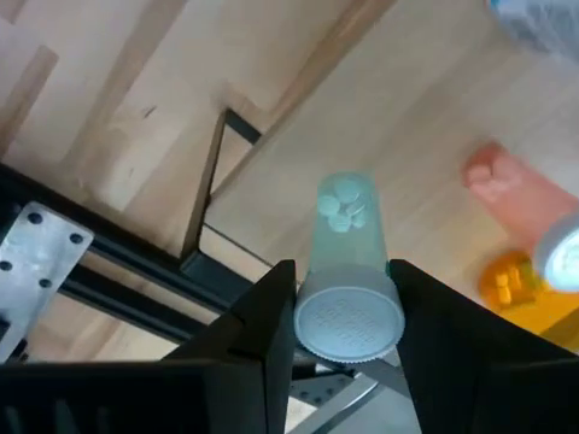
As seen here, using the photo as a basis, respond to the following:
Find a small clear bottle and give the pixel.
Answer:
(343, 229)

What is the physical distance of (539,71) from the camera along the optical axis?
6.04 inches

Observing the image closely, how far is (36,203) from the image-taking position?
0.300 meters

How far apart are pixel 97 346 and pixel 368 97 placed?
365 millimetres

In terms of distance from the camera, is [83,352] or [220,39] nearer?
[220,39]

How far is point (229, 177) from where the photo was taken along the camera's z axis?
0.570ft

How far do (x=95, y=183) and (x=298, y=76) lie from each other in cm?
17.8

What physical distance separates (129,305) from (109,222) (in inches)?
3.22

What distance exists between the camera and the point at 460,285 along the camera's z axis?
0.211 m

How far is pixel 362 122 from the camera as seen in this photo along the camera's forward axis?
0.159 metres

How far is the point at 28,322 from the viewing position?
0.352 metres

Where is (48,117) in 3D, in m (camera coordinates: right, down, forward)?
(-0.170, -0.071, 0.288)

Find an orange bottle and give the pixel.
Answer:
[536,271]

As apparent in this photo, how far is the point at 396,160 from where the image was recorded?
16.9cm

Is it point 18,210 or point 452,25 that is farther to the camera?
point 18,210

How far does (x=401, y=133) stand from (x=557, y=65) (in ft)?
0.227

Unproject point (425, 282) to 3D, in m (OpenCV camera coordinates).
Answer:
(0.031, 0.015, 0.087)

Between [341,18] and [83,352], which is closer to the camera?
[341,18]

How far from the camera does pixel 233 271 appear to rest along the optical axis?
0.516 ft
